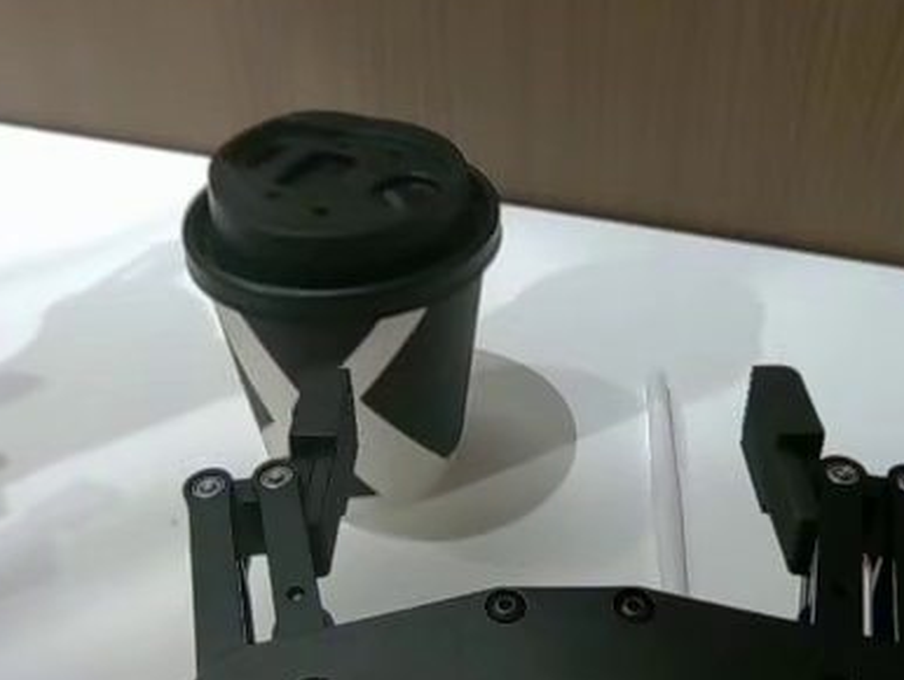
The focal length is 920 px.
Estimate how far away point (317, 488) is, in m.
0.155
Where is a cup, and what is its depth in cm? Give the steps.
Pixel: (343, 235)
Opposite edges: (190, 269), (474, 326)
Span in pixels = √((474 - 190)² + (326 - 269)²) = 290 px
True span ≈ 8.2 cm
Distance from the camera = focal length · true span / span in pixels = 920 · 8.2 / 290 = 26.0 cm
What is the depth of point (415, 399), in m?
0.274
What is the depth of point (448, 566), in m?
0.285
